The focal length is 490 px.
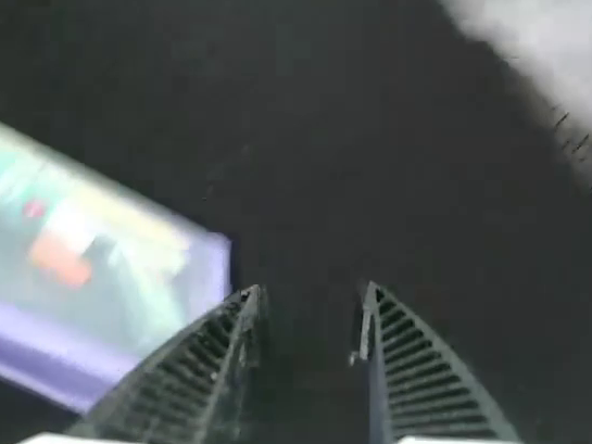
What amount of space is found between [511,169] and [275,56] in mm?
185

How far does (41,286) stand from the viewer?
275mm

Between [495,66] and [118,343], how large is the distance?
32.2cm

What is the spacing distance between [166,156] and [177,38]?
8.0 cm

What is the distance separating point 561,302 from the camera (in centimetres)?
34.3

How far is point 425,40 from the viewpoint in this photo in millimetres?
360

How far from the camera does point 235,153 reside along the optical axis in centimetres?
31.6

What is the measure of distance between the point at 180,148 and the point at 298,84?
9.0cm

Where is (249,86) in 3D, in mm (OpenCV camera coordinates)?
(-31, -89, 326)

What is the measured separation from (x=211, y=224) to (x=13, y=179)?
11.3 cm

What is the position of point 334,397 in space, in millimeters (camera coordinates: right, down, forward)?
(23, 107, 300)

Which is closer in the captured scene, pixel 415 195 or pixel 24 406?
pixel 24 406

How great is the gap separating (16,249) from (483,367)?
0.293 m

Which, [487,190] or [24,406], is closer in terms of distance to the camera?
[24,406]

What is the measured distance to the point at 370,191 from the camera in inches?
13.00

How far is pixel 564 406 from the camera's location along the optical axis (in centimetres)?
32.9

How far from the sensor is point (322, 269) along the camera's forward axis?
31.3 cm

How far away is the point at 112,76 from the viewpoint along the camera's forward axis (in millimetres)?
309

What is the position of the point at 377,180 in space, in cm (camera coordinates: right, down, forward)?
(5.5, -2.8, 33.3)

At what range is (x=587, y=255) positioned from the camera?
13.93 inches
